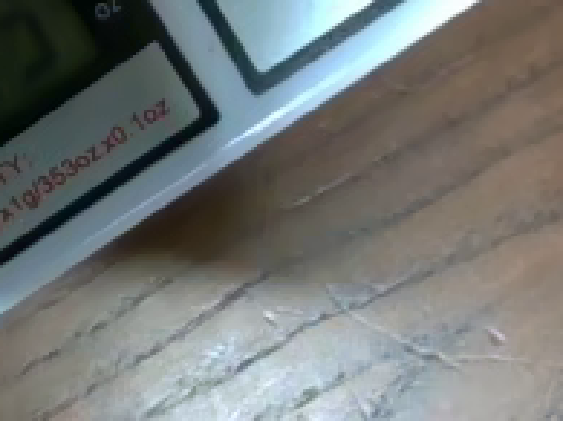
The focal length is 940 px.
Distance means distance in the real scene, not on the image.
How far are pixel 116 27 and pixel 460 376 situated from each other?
83 mm

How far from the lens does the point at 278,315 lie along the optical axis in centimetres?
15.6

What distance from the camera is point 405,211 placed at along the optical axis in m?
0.16

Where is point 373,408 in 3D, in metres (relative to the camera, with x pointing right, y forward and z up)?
(0.015, 0.163, -0.033)

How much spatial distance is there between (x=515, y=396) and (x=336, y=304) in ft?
0.12

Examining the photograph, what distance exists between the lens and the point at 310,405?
16.0 centimetres

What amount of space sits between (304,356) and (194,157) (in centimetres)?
4.4

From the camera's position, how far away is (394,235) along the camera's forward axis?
0.518 ft

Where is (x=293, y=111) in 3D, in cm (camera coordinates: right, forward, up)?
(0.1, 13.7, 1.4)

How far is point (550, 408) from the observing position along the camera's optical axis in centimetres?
16.9

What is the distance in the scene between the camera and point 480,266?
6.38 inches

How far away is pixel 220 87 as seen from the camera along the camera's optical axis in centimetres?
13.2

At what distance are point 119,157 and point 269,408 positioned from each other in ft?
0.18

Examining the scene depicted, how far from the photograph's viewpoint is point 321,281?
157 mm

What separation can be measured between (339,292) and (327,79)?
0.126 feet

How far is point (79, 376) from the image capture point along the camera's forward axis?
151mm

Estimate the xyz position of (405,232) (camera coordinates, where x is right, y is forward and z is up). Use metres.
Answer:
(0.019, 0.158, -0.004)
